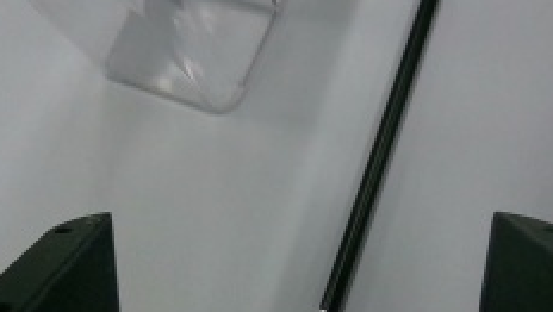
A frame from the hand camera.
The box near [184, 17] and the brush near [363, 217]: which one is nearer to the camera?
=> the box
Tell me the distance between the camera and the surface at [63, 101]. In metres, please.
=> around 0.203 m
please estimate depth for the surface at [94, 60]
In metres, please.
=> around 0.188 m
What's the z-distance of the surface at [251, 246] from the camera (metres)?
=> around 0.167 m
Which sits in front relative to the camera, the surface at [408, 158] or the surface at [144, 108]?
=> the surface at [408, 158]
